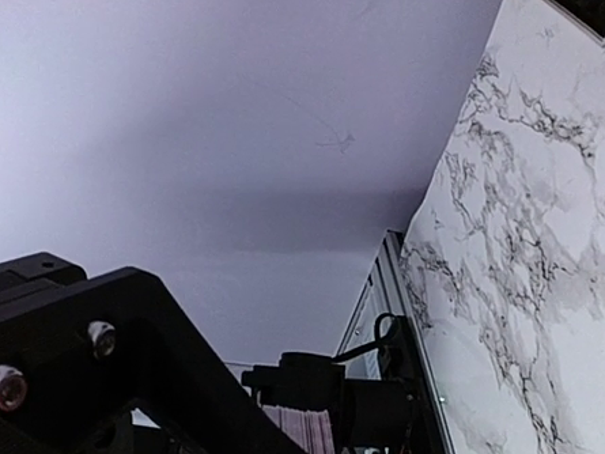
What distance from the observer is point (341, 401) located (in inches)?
14.45

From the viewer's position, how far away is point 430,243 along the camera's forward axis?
43.0cm

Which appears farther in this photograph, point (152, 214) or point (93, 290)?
point (152, 214)

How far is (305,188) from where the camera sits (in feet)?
1.681

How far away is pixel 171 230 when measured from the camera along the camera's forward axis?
21.21 inches

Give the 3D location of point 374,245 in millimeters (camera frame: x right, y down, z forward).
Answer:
(88, 22, 568)

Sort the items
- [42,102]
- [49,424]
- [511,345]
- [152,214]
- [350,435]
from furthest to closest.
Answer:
[152,214] → [42,102] → [350,435] → [511,345] → [49,424]

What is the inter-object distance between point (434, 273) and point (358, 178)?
0.150 meters

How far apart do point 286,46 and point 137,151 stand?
188mm

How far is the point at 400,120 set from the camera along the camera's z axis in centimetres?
46.5

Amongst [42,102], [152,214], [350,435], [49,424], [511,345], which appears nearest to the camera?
[49,424]

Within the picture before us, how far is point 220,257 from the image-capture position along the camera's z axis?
568mm

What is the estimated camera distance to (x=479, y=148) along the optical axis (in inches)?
14.24

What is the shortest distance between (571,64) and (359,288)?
0.418 metres

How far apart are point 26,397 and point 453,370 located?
0.336m

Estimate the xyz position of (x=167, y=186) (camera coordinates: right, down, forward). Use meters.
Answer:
(-0.148, -0.045, 0.501)

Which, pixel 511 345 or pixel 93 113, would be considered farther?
pixel 93 113

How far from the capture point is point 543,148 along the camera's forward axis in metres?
0.275

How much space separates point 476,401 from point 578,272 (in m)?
0.128

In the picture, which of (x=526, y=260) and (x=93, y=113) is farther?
(x=93, y=113)

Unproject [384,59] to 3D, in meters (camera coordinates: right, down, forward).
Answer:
(0.076, -0.161, 0.425)

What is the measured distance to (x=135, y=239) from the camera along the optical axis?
1.787 ft

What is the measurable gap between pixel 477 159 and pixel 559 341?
177mm
